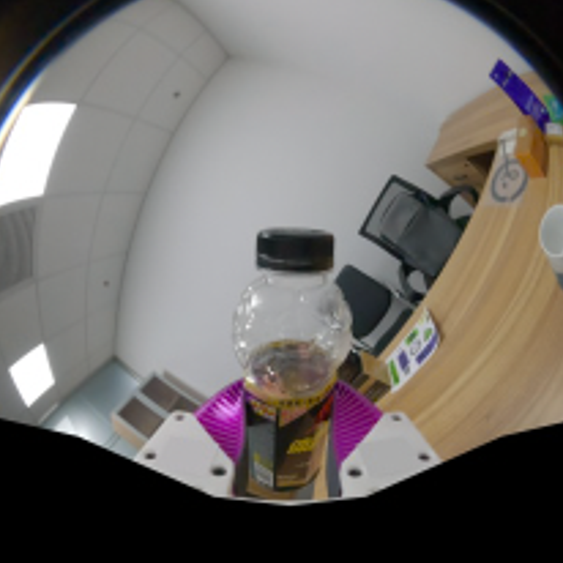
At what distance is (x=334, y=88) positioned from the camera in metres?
1.334

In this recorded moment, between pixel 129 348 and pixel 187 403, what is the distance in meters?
1.002

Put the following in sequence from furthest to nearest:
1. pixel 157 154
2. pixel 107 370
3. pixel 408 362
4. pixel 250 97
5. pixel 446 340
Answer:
pixel 107 370
pixel 157 154
pixel 250 97
pixel 408 362
pixel 446 340

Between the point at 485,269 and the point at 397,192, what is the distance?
0.954m

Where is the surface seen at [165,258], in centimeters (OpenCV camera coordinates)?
(-103.6, -21.2, 194.5)

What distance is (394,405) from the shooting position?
1.451 ft

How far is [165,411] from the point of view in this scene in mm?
1889

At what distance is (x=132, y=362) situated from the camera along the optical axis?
95.49 inches

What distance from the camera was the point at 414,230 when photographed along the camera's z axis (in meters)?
1.025

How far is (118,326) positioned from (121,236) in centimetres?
117.1

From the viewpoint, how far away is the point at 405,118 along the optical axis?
128.7 cm

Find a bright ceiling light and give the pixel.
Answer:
(31, 154)

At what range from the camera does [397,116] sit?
1.297 meters

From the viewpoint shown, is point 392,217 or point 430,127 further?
point 430,127

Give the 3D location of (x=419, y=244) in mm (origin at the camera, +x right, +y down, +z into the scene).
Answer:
(669, -185, 1016)

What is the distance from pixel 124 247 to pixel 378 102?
100.59 inches

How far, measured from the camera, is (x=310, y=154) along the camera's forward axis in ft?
4.997

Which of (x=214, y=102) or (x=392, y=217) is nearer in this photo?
(x=392, y=217)
